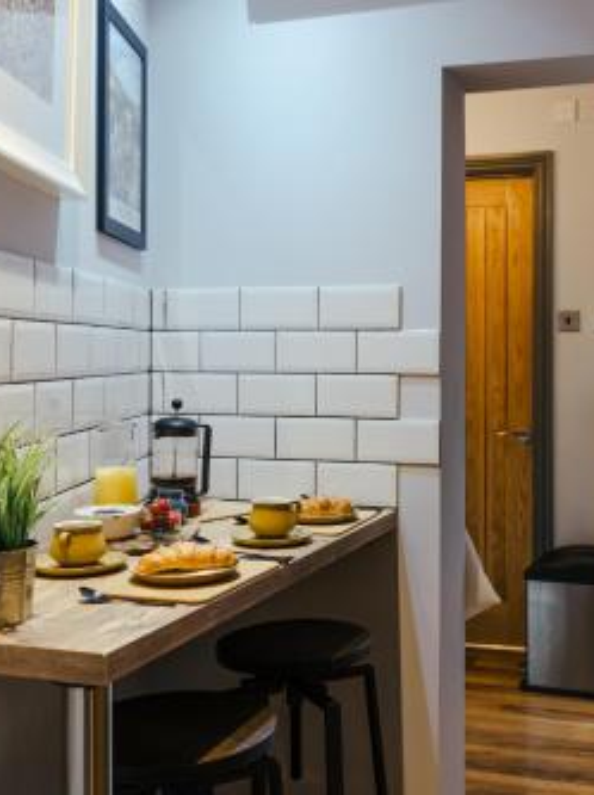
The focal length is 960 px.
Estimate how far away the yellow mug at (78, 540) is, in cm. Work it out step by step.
Endpoints: (49, 544), (106, 544)
True size ~ 10.0 cm
Apparent size = 106 - 49 = 57 px
Distance from the camera = focal length * true size / apparent size = 960 * 10.0 / 57 = 168.4 cm
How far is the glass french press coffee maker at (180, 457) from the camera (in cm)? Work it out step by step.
Endpoints: (181, 398), (176, 500)
True size ~ 26.1 cm
Apparent size = sqrt((181 - 176)**2 + (500 - 398)**2) = 102 px
Distance from the camera = focal length * true size / apparent size = 960 * 26.1 / 102 = 245.6 cm
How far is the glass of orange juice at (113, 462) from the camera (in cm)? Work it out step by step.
Endpoints: (112, 421), (116, 505)
True size ~ 19.3 cm
Apparent size = sqrt((116 - 112)**2 + (505 - 421)**2) = 84 px
Distance from the camera = focal length * true size / apparent size = 960 * 19.3 / 84 = 220.6 cm
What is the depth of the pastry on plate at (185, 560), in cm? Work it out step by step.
Endpoints: (135, 563), (237, 557)
True size ~ 17.4 cm
Apparent size = sqrt((237 - 135)**2 + (563 - 557)**2) = 102 px
Distance from the camera = focal length * true size / apparent size = 960 * 17.4 / 102 = 163.8 cm
